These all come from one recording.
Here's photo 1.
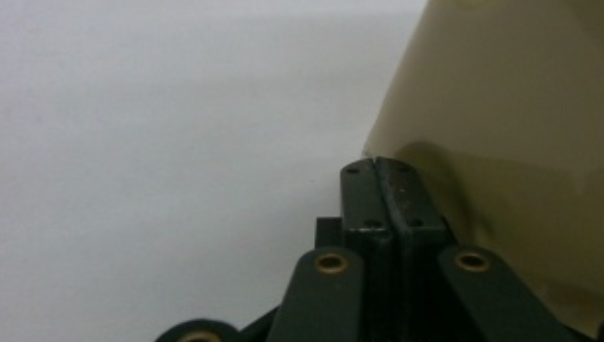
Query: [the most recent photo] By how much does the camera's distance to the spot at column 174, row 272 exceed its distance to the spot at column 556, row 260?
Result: Approx. 4.2 cm.
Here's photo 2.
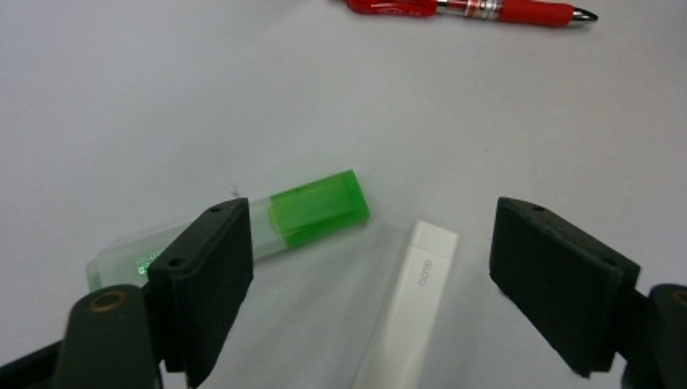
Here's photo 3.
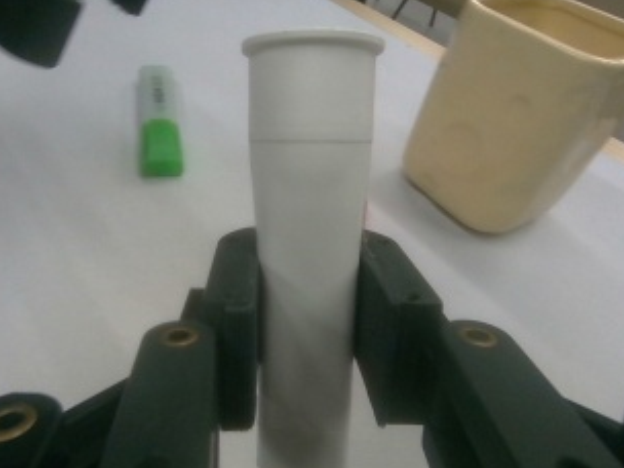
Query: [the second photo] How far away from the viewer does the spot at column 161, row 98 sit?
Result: Approx. 17.9 cm.
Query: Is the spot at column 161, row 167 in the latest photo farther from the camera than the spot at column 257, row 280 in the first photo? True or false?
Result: True.
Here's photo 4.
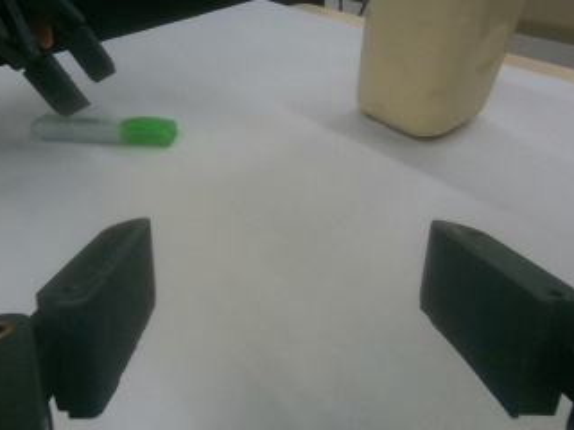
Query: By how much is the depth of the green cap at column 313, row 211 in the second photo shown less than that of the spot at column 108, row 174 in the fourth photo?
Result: 11.9 cm.
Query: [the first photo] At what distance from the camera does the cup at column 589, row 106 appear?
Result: Approx. 6.7 cm.
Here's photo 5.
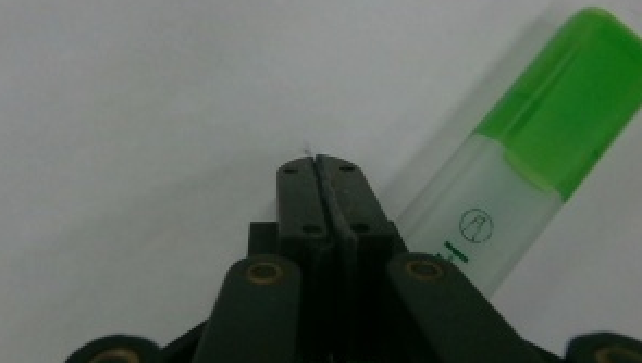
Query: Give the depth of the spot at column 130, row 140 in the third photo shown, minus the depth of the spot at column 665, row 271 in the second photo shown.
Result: 10.9 cm.
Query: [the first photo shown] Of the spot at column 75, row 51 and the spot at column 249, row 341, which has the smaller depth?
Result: The spot at column 249, row 341.
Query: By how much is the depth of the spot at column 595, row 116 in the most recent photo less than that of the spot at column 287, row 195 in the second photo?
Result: 4.7 cm.
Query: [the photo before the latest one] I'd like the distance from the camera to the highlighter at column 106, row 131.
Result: Approx. 29.9 cm.
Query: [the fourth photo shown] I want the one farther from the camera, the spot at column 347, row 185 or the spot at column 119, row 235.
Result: The spot at column 347, row 185.
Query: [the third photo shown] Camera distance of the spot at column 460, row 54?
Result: Approx. 24.0 cm.
